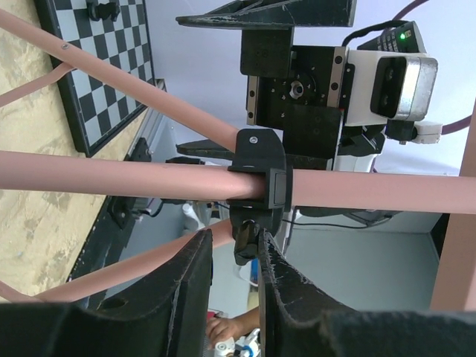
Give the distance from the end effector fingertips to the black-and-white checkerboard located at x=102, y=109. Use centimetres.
43.5 centimetres
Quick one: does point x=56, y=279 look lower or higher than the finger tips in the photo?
lower
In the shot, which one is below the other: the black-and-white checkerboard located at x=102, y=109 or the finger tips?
the finger tips
